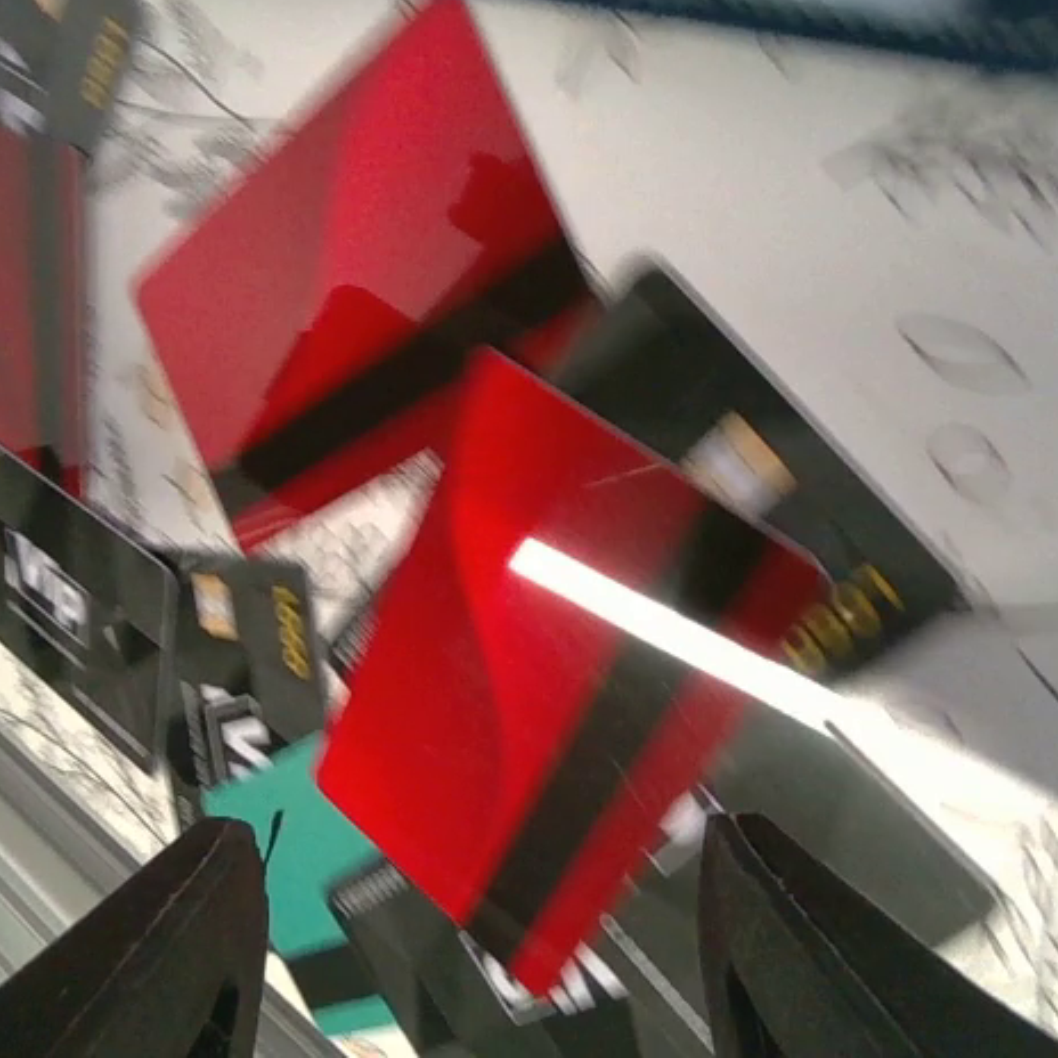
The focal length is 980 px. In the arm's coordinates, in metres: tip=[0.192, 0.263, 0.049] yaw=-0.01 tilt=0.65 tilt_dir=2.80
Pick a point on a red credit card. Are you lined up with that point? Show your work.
Red credit card: pixel (587, 591)
Where the gripper would land if lowered straight down: (685, 714)
Offset right in the picture ≈ -0.015 m
Offset up in the picture ≈ 0.014 m
Picture right, in the arm's axes = (cos(yaw), sin(yaw)) = (cos(-0.01), sin(-0.01)) = (1.000, -0.010)
Picture up, in the arm's axes = (-sin(yaw), cos(yaw)) = (0.010, 1.000)
Move = offset right × picture right + offset up × picture up = -0.015 × (1.000, -0.010) + 0.014 × (0.010, 1.000) = (-0.015, 0.014) m
Target = tip + move = (0.192, 0.263) + (-0.015, 0.014) = (0.177, 0.277) m
Length of the move = √((-0.015)² + 0.014²) = 0.021 m
Lined up (within 0.02 m)? 0.021 ≥ 0.02, so no
